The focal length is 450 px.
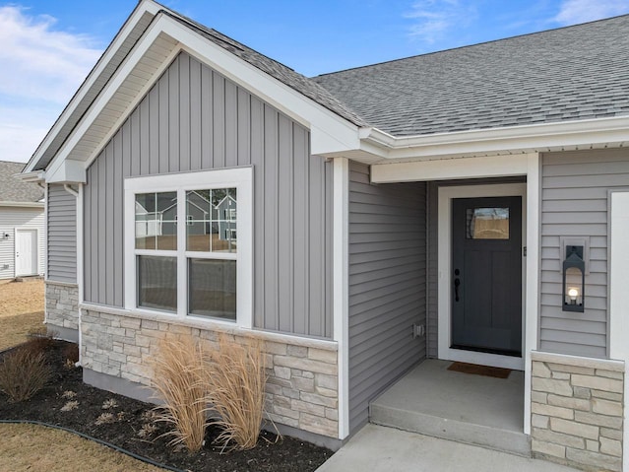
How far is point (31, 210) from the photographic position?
18394 mm

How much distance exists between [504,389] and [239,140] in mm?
3707

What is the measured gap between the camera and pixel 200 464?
12.5 feet

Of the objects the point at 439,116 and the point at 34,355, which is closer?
the point at 439,116

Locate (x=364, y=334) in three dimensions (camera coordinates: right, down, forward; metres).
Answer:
(0.48, 0.94, 4.31)

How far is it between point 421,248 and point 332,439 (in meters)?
2.64

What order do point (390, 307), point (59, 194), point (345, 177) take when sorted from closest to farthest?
1. point (345, 177)
2. point (390, 307)
3. point (59, 194)

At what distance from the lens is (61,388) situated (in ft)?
19.3

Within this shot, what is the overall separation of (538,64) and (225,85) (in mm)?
3729

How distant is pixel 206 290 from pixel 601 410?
3698 mm

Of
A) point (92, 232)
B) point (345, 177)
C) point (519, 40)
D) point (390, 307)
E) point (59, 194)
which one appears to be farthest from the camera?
point (59, 194)

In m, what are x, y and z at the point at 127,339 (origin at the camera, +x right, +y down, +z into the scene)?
(-2.27, 1.25, 5.48)

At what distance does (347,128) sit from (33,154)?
6742 millimetres

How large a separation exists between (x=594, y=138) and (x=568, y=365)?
5.64 ft

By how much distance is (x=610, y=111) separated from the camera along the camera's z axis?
3.27m

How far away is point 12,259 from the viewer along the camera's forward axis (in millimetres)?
17831

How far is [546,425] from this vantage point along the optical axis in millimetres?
3599

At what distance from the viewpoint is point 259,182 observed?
437 cm

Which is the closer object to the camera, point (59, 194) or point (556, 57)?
point (556, 57)

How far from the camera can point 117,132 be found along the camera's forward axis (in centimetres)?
559

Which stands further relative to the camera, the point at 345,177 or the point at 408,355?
the point at 408,355

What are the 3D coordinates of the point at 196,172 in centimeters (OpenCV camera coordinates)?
(-126, -67, 480)

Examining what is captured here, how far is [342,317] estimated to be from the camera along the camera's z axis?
3901 mm
